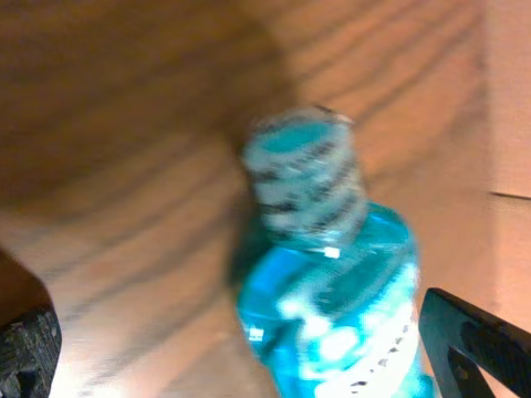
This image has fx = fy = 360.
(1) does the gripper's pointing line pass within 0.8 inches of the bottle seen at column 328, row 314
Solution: no
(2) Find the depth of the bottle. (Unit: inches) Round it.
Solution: roughly 4 inches
